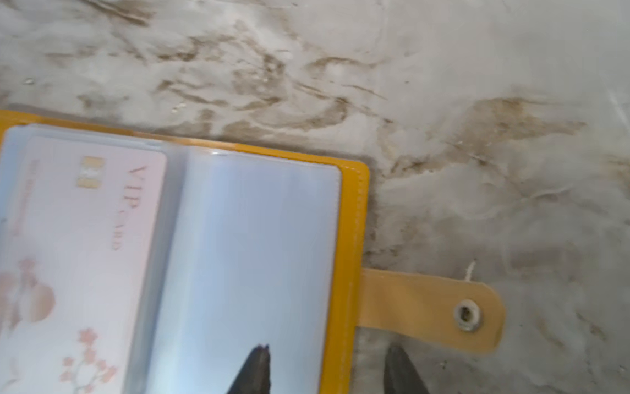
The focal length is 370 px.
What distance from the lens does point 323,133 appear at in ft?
0.540

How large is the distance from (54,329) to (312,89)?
0.130 m

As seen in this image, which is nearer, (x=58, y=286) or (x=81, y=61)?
(x=58, y=286)

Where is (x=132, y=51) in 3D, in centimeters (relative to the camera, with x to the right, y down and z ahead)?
(-8.1, -6.2, 16.3)

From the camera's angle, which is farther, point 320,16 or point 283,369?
point 320,16

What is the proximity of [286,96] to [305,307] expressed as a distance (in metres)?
0.085

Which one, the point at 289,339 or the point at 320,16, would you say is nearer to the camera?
the point at 289,339

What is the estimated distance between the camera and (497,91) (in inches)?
6.74

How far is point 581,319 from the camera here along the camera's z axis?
0.162 metres

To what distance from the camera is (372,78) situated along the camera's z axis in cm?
16.8

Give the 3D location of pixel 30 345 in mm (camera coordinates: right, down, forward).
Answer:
(-99, 47, 139)

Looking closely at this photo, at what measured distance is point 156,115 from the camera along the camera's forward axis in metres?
0.161

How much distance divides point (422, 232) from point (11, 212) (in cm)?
16.2

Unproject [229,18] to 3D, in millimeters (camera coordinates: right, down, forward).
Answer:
(-40, -78, 167)

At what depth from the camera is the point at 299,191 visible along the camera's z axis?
0.497ft

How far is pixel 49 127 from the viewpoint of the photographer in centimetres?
14.8

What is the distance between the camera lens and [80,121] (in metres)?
0.159

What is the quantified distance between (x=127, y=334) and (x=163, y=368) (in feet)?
0.057

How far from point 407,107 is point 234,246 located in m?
0.095

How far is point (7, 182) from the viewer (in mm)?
146

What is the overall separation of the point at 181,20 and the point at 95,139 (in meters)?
0.063
